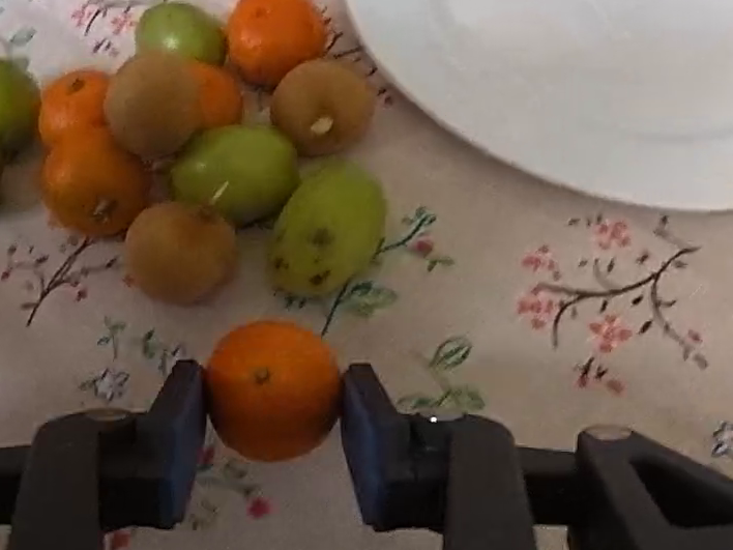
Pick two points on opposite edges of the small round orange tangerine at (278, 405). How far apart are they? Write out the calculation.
Physical size: about 2.6 cm
Endpoints: (262, 320), (289, 460)
Size in pixels = sqrt((289 - 262)^2 + (460 - 320)^2) = 143 px
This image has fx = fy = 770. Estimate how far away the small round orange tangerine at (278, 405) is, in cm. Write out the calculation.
Distance from the camera = focal length * physical size / size in pixels = 770 * 2.6 / 143 = 14.0 cm
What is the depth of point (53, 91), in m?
0.23
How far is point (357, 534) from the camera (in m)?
0.16
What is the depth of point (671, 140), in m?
0.21
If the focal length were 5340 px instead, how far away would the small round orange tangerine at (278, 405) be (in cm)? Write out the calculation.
Distance from the camera = focal length * physical size / size in pixels = 5340 * 2.6 / 143 = 97.1 cm
